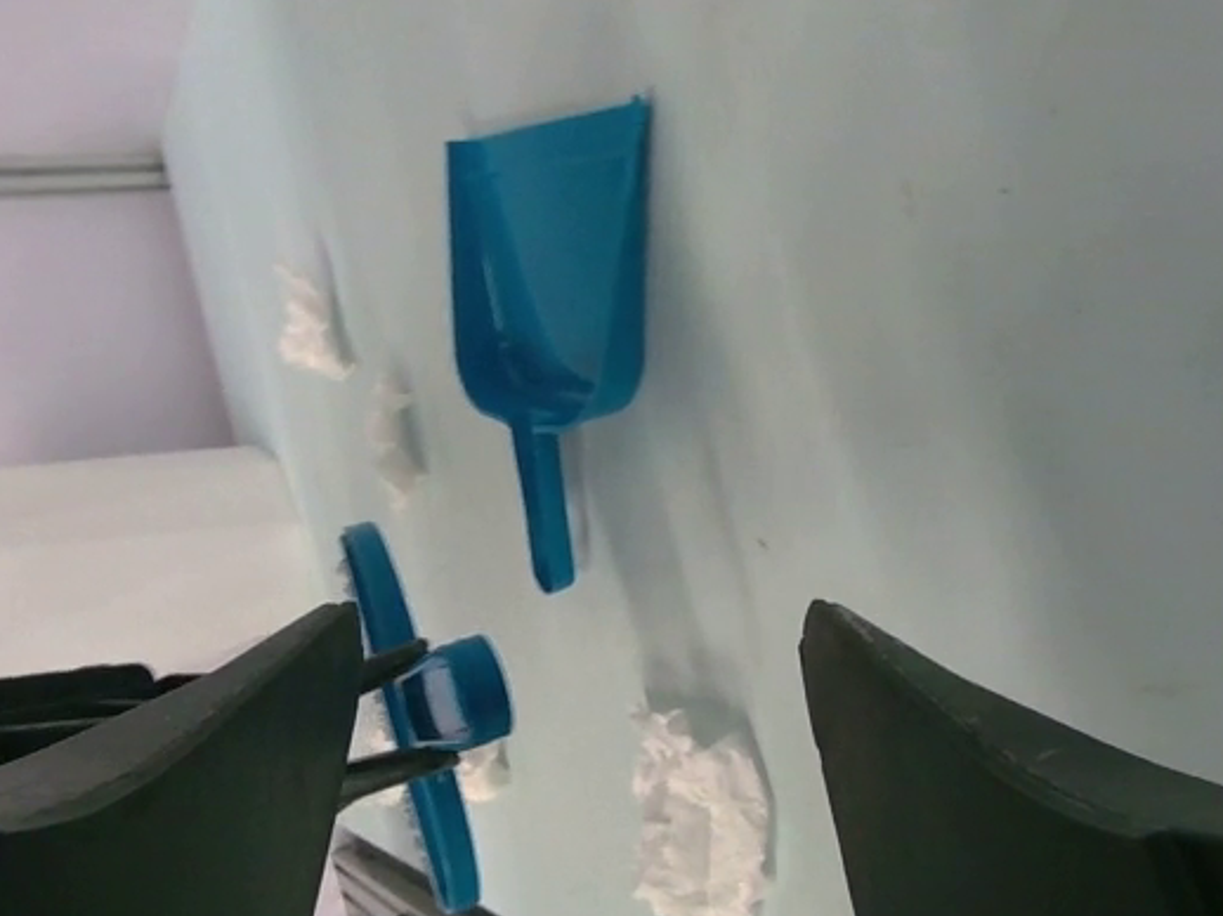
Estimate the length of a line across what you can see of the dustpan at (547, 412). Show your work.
Real span ~ 18.2 cm
Opposite edges: (547, 123), (547, 591)
Span in the image = 591 - 123 = 468 px
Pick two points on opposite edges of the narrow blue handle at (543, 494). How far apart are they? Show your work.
Real span ~ 6.6 cm
Opposite edges: (534, 430), (558, 589)
Span in the image = sqrt((558 - 534)**2 + (589 - 430)**2) = 161 px
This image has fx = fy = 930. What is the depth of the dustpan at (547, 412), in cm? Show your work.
Depth = focal length * real span / span in the image = 930 * 18.2 / 468 = 36.2 cm
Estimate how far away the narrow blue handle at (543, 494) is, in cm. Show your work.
Depth = focal length * real span / span in the image = 930 * 6.6 / 161 = 38.1 cm
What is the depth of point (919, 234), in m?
0.225
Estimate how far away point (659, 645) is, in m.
0.362
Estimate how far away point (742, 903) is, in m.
0.352
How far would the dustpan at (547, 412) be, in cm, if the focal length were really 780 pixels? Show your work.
Depth = focal length * real span / span in the image = 780 * 18.2 / 468 = 30.3 cm
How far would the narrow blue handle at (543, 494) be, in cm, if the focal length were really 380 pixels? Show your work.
Depth = focal length * real span / span in the image = 380 * 6.6 / 161 = 15.6 cm
